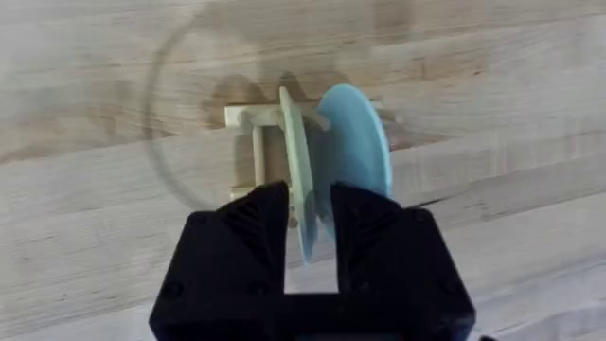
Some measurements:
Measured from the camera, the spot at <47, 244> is 266 millimetres away.
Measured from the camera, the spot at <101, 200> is 268 millimetres away.
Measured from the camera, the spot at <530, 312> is 394 millimetres away.
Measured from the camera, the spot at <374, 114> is 202 millimetres away.
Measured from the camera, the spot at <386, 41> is 288 millimetres away.
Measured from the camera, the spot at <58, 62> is 241 millimetres away.
